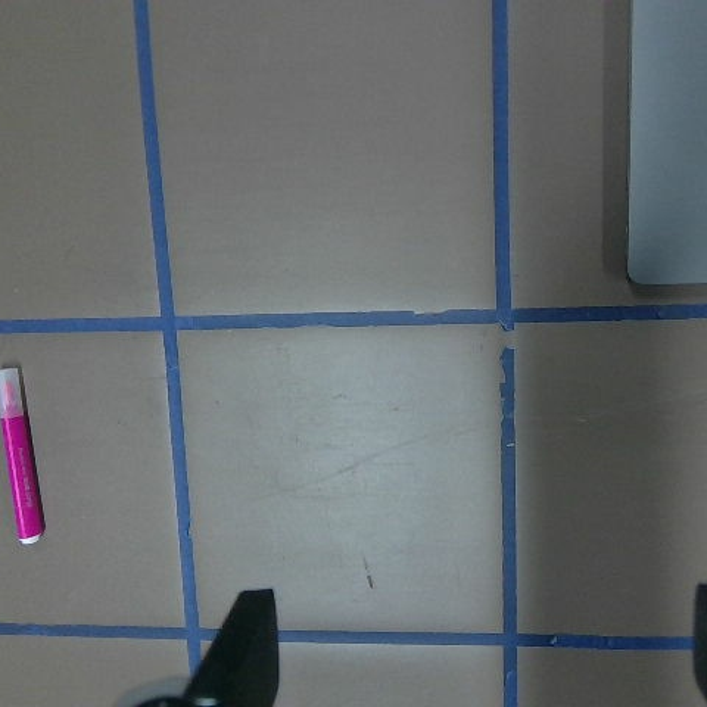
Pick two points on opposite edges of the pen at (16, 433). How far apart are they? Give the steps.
Physical span ≈ 13.2 cm
Edges: (7, 369), (33, 542)
Span in pixels = √((33 - 7)² + (542 - 369)²) = 175 px
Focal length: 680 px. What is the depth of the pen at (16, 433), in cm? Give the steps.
Distance from the camera = focal length × physical span / span in pixels = 680 × 13.2 / 175 = 51.3 cm
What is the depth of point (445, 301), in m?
0.470
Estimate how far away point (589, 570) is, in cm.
49.0
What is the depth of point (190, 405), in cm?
49.6
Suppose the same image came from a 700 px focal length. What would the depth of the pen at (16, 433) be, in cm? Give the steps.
Distance from the camera = focal length × physical span / span in pixels = 700 × 13.2 / 175 = 52.8 cm
